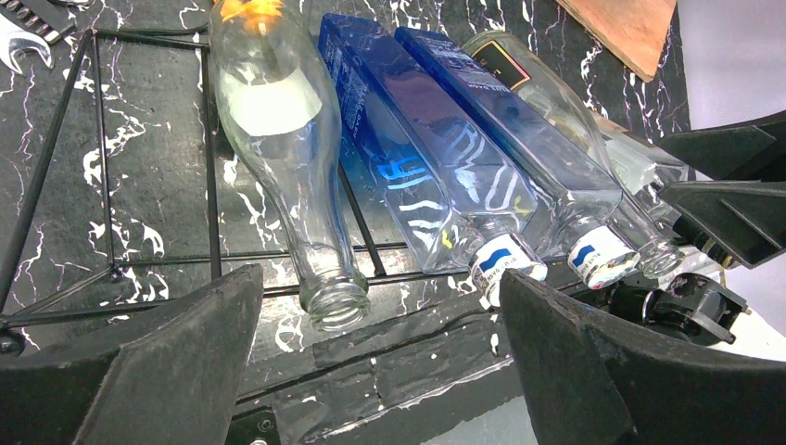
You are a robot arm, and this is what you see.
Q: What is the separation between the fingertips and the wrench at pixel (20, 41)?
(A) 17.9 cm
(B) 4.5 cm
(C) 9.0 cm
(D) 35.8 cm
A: D
